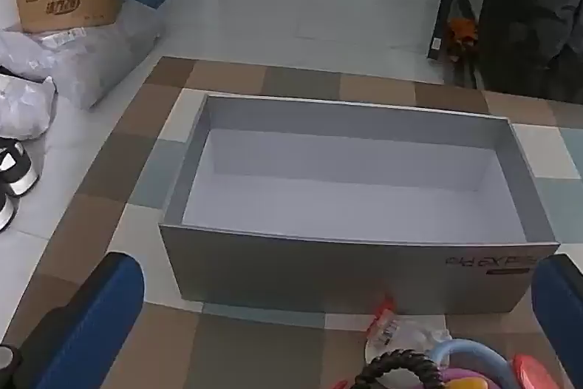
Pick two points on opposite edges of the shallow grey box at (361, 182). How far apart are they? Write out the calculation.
Real span ≈ 11.3 cm
Endpoints: (354, 312), (366, 105)
Apparent span = √((366 − 354)² + (312 − 105)²) = 207 px
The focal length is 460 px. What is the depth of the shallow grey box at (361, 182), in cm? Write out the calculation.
Depth = focal length × real span / apparent span = 460 × 11.3 / 207 = 25.1 cm
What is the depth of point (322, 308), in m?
0.217
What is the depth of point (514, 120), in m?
0.363
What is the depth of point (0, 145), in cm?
71.6
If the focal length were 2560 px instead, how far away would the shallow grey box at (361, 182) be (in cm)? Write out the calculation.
Depth = focal length × real span / apparent span = 2560 × 11.3 / 207 = 139.7 cm
